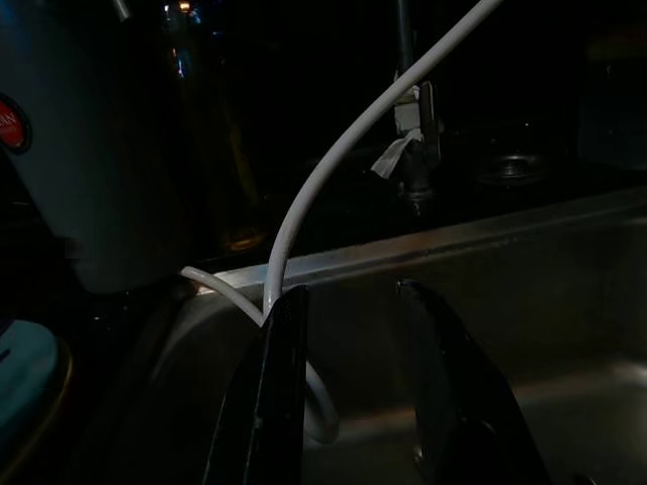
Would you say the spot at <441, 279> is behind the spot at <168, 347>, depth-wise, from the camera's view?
Yes
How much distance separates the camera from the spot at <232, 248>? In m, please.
0.431m
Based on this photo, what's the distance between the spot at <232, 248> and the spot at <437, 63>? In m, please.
0.264m
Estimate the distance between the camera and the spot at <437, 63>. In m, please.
0.290m
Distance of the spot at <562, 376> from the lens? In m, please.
0.442m
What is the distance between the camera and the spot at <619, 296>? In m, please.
0.420m
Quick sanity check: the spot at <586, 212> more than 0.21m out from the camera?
Yes
